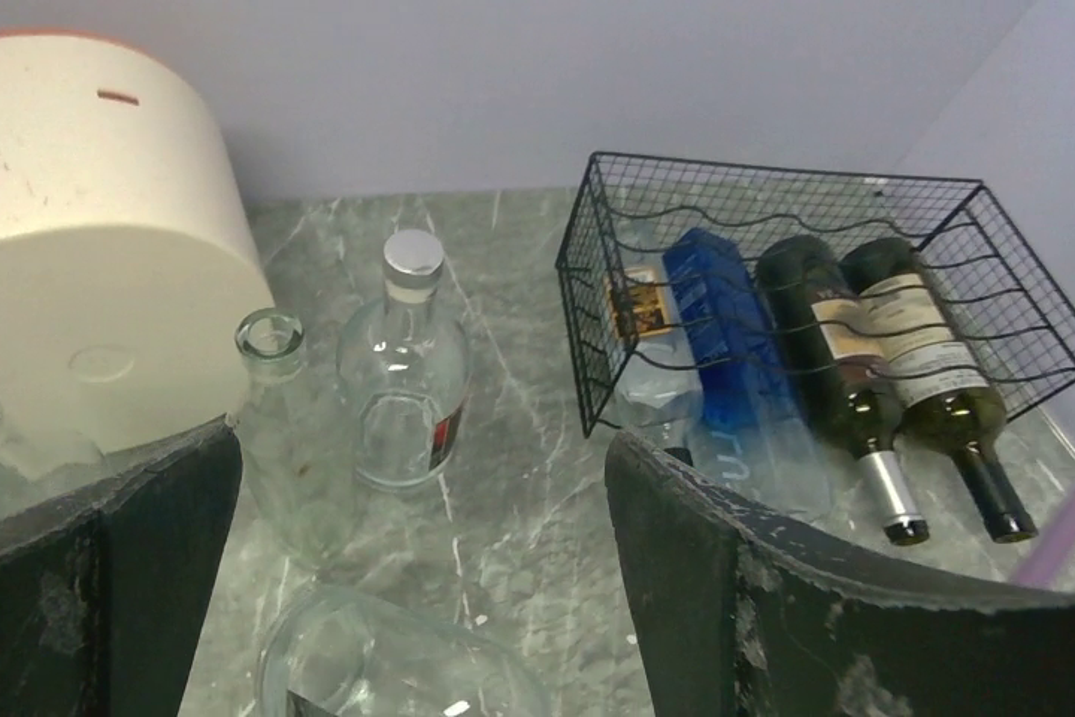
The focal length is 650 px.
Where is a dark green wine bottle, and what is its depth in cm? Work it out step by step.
Pixel: (957, 414)
Edges: (855, 249), (1024, 538)
Span in the image = sqrt((1024 - 855)^2 + (538 - 249)^2) = 335 px
True span ≈ 28.9 cm
Depth = focal length * true span / span in the image = 650 * 28.9 / 335 = 56.1 cm
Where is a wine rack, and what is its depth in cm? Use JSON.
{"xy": [759, 205], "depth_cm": 75.8}
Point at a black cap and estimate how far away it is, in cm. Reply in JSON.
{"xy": [908, 534], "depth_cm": 48.0}
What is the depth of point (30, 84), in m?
0.361
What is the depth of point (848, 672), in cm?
6.2
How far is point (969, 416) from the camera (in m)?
0.533
